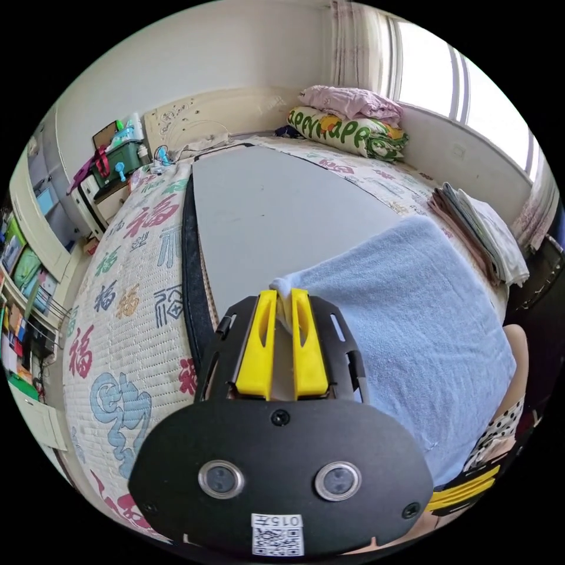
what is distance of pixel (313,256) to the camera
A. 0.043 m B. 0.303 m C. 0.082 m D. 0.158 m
B
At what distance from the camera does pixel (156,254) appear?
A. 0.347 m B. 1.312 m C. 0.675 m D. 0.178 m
A
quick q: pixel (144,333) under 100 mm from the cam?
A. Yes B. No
B
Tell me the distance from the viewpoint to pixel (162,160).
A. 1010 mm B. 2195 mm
A
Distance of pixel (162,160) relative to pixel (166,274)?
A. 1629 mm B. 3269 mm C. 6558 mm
A
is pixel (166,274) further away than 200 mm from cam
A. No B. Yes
B
